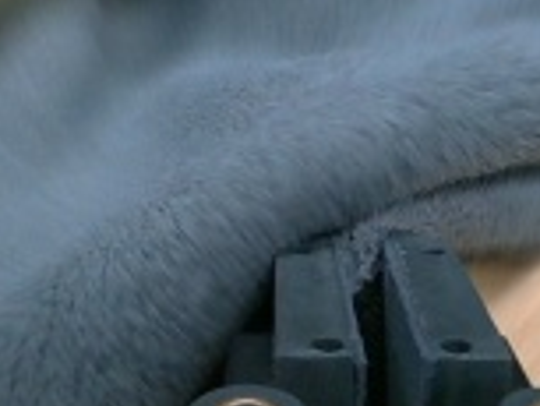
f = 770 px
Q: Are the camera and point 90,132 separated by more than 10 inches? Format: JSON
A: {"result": false}
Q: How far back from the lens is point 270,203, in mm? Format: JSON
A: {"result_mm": 111}
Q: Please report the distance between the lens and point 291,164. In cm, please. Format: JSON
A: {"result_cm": 11.6}
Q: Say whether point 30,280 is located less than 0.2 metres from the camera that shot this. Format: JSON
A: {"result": true}
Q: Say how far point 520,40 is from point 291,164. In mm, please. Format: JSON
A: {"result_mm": 58}
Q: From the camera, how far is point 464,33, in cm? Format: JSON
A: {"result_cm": 15.1}
